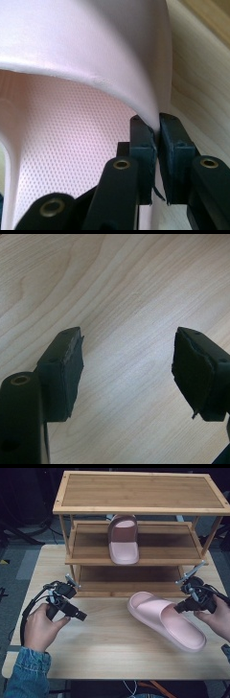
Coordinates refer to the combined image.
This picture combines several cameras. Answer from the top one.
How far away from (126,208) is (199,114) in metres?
0.190

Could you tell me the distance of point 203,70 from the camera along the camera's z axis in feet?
0.725

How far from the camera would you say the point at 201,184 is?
6.0 centimetres

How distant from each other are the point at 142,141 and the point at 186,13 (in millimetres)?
203

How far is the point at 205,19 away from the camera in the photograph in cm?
21.9

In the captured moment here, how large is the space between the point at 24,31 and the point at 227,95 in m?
0.207

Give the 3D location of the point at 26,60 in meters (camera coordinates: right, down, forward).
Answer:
(-0.031, -0.019, 0.076)

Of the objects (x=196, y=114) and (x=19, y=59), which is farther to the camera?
(x=196, y=114)

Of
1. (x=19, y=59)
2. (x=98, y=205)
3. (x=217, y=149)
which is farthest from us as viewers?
(x=217, y=149)

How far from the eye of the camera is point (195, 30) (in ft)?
0.737

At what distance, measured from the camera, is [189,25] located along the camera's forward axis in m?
0.226

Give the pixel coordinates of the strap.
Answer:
[77, 53]

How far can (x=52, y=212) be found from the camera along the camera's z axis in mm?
56

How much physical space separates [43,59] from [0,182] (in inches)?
8.84

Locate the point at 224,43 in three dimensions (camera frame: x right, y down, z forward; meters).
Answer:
(0.120, -0.079, 0.217)

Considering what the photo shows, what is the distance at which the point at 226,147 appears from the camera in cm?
21.3

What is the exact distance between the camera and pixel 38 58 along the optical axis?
76 millimetres

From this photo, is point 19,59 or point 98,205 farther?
point 19,59
